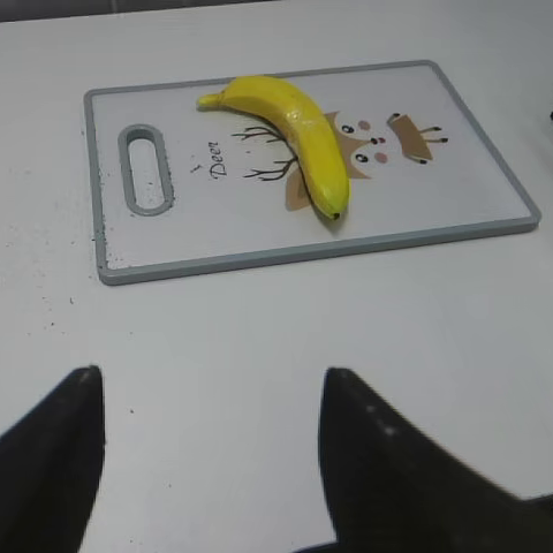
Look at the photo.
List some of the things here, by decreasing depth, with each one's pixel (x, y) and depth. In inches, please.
- white cutting board: [423, 171]; 19.5 in
- yellow banana: [302, 123]; 19.3 in

